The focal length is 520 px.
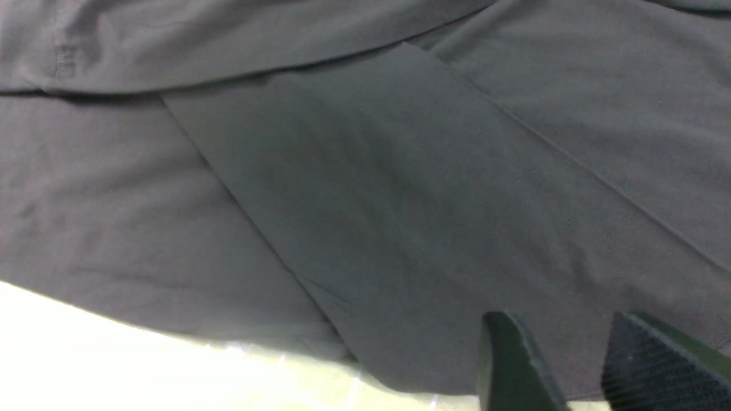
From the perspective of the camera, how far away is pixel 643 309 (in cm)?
32.8

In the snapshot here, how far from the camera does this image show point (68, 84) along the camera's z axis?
38.4 centimetres

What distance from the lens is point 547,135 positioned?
0.357 metres

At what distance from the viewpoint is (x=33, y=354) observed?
33.9 cm

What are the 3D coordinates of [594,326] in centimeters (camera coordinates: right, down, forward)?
(13.7, 7.0, 32.7)

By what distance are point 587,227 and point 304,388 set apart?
210 mm

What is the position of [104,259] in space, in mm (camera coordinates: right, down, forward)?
(-182, 30, 350)

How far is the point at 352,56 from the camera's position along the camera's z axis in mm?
377

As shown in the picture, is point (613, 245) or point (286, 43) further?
point (286, 43)

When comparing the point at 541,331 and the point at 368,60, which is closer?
the point at 541,331

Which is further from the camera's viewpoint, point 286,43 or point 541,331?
point 286,43

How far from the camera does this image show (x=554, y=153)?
0.354 meters

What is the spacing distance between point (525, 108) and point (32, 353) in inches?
14.49

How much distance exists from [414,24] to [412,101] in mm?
62

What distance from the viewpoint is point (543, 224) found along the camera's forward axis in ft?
1.126

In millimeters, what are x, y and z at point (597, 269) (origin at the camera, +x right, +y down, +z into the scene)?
(142, 35, 335)

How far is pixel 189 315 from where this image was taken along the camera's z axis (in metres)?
0.338

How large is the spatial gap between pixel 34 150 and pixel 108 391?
0.591 feet

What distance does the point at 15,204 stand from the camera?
0.363 metres

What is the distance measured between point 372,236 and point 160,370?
0.160 meters

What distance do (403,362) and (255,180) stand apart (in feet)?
0.513
